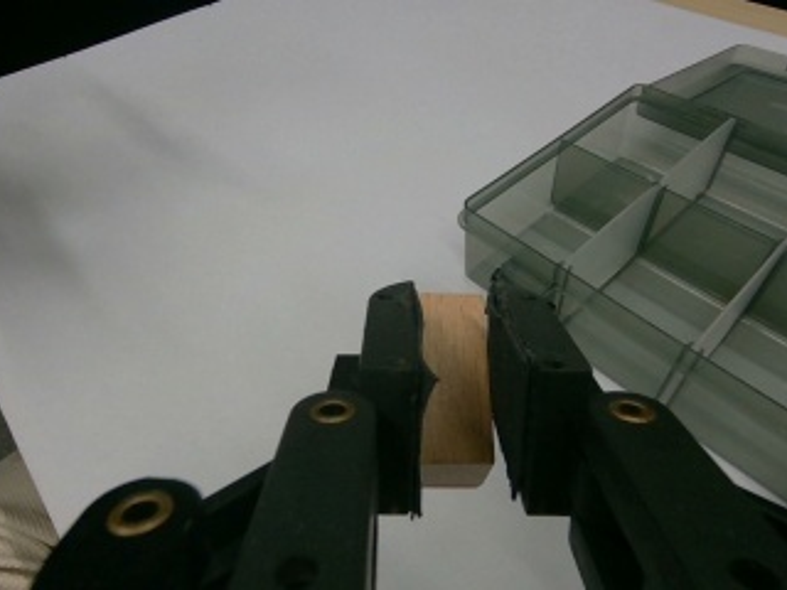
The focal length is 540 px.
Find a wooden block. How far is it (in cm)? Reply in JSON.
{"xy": [456, 421], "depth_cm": 9.1}
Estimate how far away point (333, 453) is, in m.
0.062
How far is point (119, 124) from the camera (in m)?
0.342
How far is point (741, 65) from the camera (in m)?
0.330
